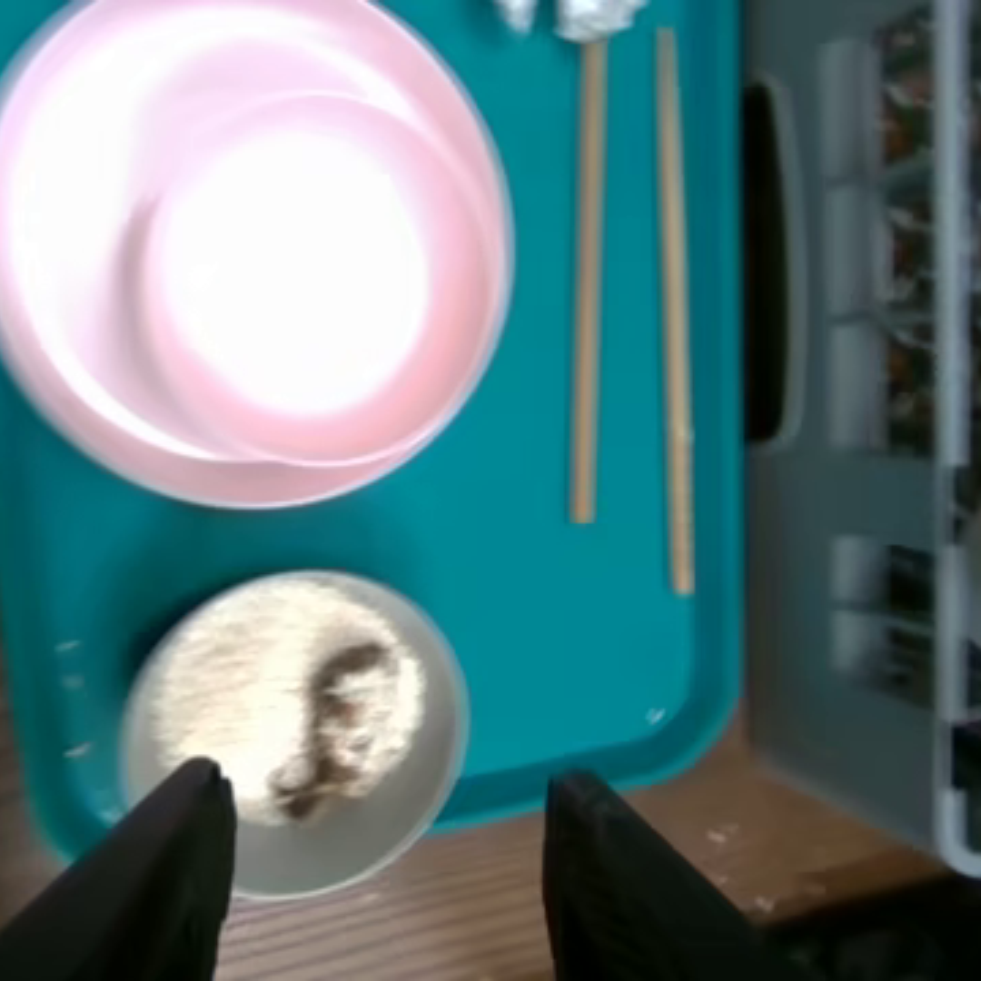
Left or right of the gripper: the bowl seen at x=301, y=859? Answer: left
